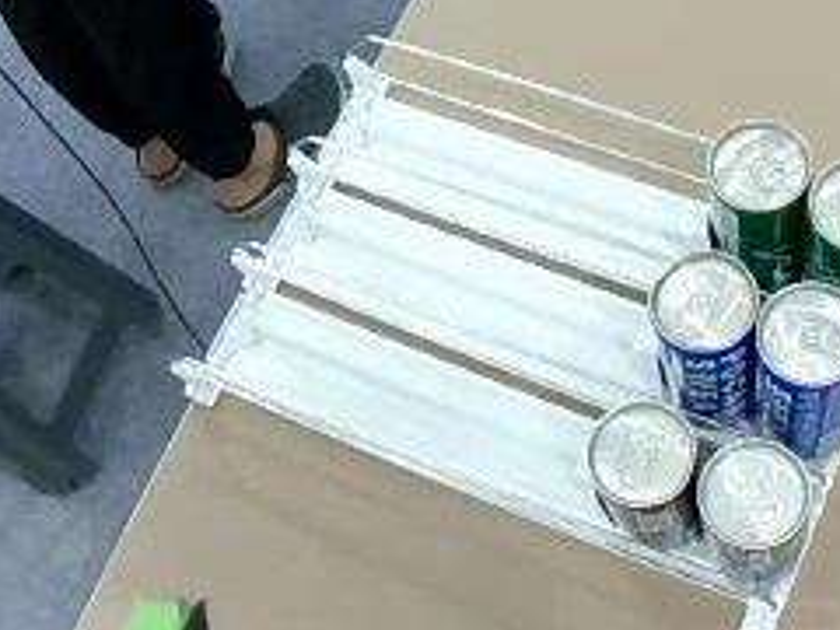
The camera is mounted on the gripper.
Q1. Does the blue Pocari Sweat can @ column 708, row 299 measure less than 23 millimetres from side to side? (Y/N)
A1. N.

